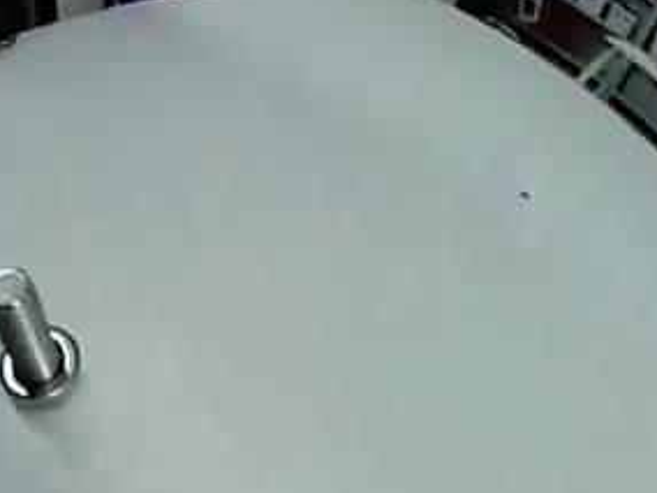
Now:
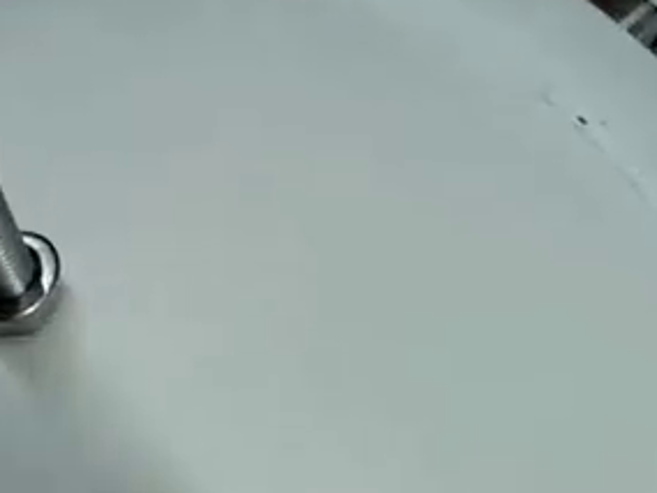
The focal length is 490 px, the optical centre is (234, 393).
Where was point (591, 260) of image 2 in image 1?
[520, 329]
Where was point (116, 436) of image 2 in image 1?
[125, 488]
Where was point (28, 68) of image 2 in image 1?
[37, 164]
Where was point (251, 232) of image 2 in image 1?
[226, 326]
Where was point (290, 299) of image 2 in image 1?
[257, 381]
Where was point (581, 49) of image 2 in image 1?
[535, 117]
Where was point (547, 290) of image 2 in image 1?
[475, 361]
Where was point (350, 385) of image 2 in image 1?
[304, 448]
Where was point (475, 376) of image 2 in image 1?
[407, 437]
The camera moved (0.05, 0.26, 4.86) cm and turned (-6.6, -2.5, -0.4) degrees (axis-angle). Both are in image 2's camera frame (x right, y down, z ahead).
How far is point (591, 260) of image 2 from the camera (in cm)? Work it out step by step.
In image 1: (520, 329)
Lens distortion: too large to triangulate
Depth by eye ≈ 19.8 cm
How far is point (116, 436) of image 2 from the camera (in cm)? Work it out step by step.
In image 1: (125, 488)
Lens distortion: small
With the camera's turn undone = (125, 488) rotated by (6.6, 2.5, 0.4) degrees = (148, 429)
Shift in x = 148 - 116 = 32 px
Pixels from centre = 148 - 234 = -86 px
Depth = (focal length · move right - pixels from centre · move ahead) / shift = (490 · 0.05 - (-86) · 4.86) / 32 = (24.5 - (-417.96)) / 32 = 442.46 / 32 = 13.8 cm
